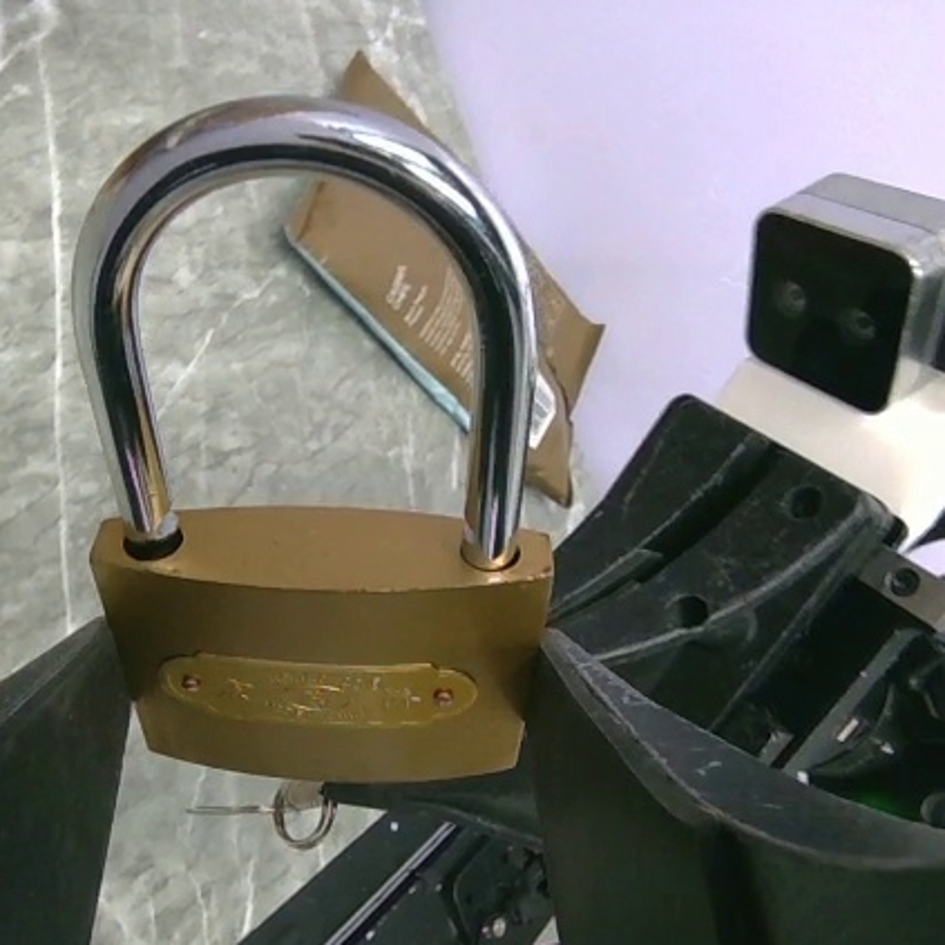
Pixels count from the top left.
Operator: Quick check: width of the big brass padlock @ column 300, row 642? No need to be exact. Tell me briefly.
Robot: The real width of the big brass padlock @ column 300, row 642 is roughly 2 inches.
